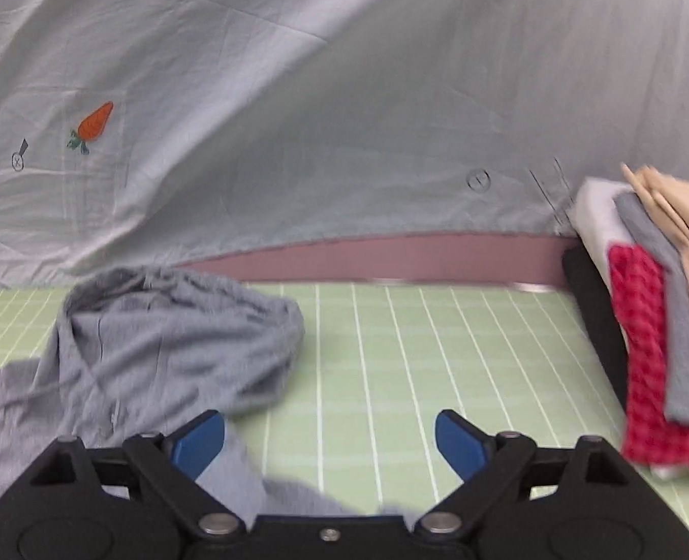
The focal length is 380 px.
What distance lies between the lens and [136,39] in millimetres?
266

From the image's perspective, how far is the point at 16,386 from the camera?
205 millimetres

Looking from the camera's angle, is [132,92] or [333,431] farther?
[132,92]

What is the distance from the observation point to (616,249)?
265 millimetres

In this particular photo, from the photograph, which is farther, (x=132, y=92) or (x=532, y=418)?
(x=132, y=92)

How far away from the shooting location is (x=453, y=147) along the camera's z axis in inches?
14.99

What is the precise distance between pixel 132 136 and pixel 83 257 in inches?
6.30

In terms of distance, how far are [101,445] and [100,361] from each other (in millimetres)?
90

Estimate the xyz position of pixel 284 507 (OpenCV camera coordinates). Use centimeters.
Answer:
(-3.3, 12.4, 17.9)

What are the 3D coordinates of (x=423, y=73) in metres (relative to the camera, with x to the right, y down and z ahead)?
(0.077, -0.202, 0.328)

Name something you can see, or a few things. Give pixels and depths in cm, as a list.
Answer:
- hood (183, 338): 28.6 cm
- pale sheet (325, 120): 35.4 cm
- mat (402, 353): 33.0 cm

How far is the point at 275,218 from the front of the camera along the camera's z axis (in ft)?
1.316

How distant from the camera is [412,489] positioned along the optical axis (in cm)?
21.8

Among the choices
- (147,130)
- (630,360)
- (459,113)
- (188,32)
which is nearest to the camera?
(630,360)

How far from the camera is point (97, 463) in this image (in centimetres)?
6.9

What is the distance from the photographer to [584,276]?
0.390 metres

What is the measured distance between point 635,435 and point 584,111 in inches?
13.49

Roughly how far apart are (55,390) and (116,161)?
0.238m
